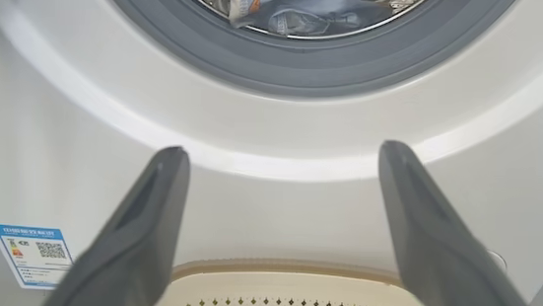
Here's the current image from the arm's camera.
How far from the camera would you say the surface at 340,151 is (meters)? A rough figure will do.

roughly 0.43 m

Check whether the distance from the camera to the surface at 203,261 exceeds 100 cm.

nope

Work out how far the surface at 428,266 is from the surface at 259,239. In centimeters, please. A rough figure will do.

roughly 42 cm

